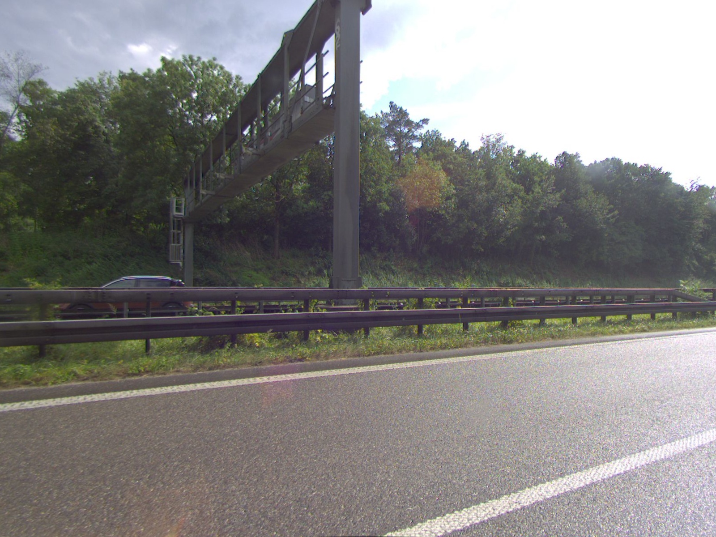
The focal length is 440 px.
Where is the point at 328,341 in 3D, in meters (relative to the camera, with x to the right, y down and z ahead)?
(-0.53, 1.26, 7.95)

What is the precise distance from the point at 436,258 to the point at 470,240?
401 centimetres

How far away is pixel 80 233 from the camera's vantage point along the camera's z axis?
107 ft

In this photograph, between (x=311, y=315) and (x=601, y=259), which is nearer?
(x=311, y=315)

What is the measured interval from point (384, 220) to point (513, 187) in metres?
19.3

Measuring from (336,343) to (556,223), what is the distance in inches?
2124

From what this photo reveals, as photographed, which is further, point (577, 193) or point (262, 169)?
point (577, 193)

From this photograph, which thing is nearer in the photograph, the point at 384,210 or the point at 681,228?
the point at 384,210

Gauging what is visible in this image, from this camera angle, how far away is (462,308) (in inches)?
380

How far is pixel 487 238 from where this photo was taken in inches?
2015

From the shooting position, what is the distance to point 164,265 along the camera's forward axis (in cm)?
2963

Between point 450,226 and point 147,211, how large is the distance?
28.0 meters

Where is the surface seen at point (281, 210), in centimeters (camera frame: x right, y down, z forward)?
(-704, -507, 4089)

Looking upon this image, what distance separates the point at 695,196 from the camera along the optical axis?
65716mm

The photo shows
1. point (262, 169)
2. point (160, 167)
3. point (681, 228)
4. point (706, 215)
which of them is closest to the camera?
point (262, 169)

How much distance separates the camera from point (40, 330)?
5967mm

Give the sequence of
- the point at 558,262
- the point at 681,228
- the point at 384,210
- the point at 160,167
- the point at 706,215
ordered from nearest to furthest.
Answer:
the point at 160,167 < the point at 384,210 < the point at 558,262 < the point at 681,228 < the point at 706,215

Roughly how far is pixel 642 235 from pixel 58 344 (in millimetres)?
73240

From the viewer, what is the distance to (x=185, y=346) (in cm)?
738

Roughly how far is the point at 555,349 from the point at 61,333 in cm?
813

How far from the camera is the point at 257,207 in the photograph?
38.4 m

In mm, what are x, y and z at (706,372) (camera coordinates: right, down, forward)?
(5337, 1529, 6583)

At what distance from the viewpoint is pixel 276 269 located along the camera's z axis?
35066 mm
